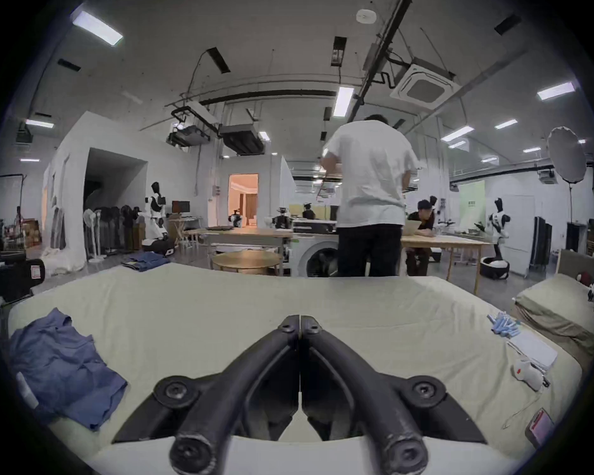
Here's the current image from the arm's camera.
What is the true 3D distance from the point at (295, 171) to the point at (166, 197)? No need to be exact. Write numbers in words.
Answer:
six hundred sixteen centimetres
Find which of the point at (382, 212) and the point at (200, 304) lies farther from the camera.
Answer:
the point at (382, 212)
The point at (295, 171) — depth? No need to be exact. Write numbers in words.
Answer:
eight hundred sixty-seven centimetres
